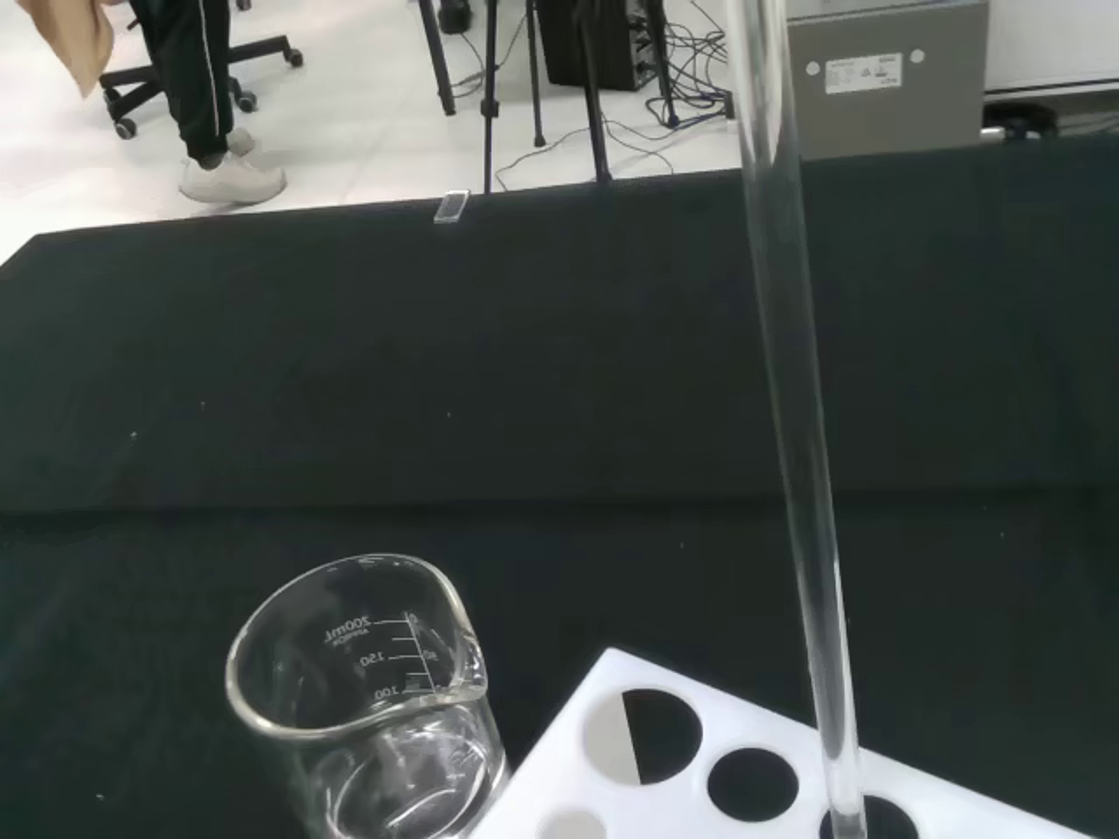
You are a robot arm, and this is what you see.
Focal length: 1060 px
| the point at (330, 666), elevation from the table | 65 mm |
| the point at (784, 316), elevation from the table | 221 mm |
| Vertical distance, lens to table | 317 mm |
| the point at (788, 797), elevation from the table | 83 mm |
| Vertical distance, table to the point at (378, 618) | 75 mm |
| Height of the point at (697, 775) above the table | 89 mm |
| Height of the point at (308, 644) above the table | 78 mm |
